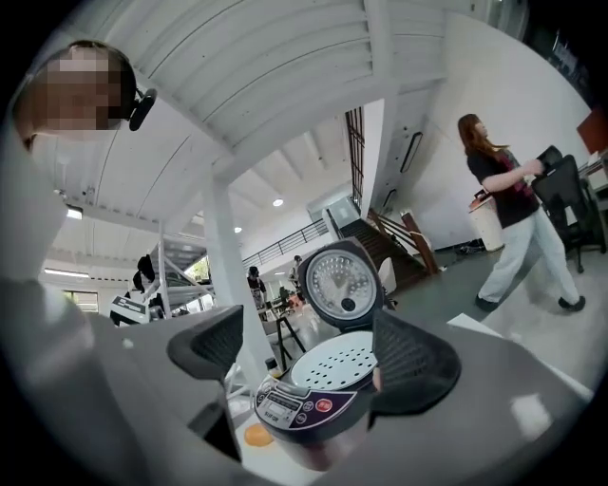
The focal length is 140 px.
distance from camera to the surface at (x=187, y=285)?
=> Estimated at 1.17 meters.
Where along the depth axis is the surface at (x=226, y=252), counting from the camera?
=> Approximately 1.21 meters.
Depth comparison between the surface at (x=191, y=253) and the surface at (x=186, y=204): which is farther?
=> My answer is the surface at (x=186, y=204).
